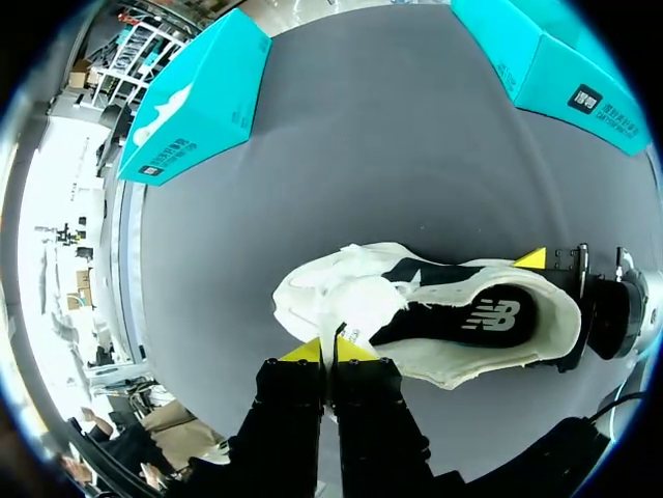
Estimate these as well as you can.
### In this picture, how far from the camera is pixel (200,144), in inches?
11.4 in.

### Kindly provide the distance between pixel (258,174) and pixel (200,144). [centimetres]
13.4 cm.

